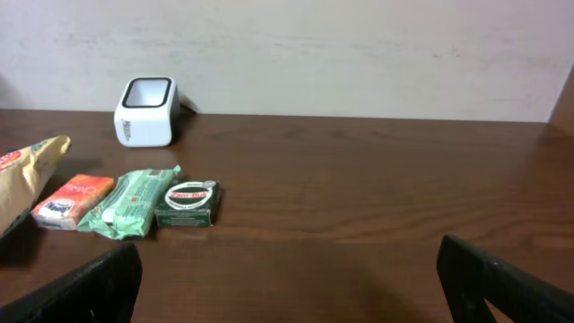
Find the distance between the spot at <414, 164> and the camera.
45.5cm

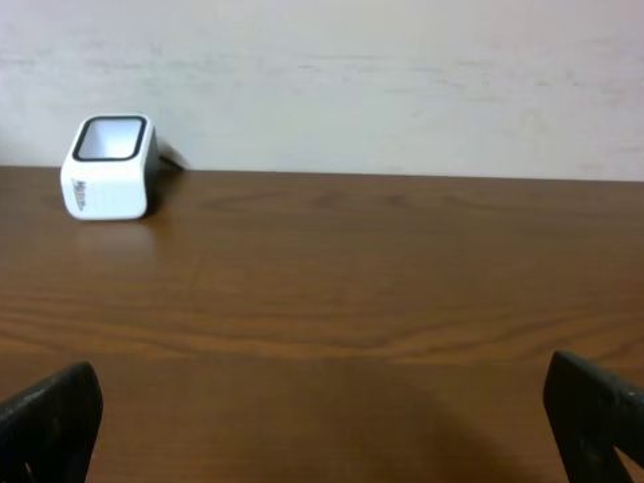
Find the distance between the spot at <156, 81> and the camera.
55.1cm

